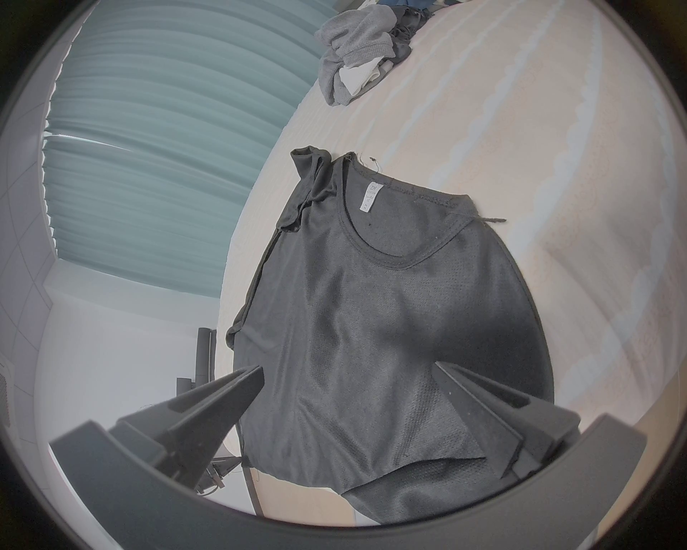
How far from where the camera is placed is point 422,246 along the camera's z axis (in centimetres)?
12.5

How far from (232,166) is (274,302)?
59.55 inches

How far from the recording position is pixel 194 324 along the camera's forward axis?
1.89 meters

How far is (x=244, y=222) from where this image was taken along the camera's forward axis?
908 mm

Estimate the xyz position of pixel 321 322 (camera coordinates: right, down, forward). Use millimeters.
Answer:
(-23, 50, 191)

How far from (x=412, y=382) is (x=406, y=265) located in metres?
0.08

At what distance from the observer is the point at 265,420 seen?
0.25 meters

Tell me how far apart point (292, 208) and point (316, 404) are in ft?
1.00

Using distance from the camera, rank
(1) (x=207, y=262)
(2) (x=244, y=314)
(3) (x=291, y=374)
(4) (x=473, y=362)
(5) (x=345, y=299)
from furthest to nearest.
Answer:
(1) (x=207, y=262)
(2) (x=244, y=314)
(3) (x=291, y=374)
(5) (x=345, y=299)
(4) (x=473, y=362)

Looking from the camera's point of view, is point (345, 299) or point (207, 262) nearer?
point (345, 299)

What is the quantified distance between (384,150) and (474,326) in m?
0.19

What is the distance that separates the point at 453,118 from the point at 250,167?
63.70 inches

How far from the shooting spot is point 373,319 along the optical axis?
0.14 m

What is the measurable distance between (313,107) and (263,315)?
0.72 meters

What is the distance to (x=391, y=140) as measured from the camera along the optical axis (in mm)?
175

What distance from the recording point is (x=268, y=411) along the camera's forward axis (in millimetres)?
247

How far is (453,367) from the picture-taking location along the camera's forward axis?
0.08 metres

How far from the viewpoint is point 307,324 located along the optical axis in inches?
8.05

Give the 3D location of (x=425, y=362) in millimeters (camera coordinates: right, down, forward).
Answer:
(53, 56, 106)

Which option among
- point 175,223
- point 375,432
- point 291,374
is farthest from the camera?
point 175,223

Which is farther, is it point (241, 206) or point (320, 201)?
point (241, 206)

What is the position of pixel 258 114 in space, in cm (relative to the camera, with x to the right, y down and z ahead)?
(-61.0, -115.9, 100.6)

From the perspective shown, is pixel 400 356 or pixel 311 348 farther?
pixel 311 348
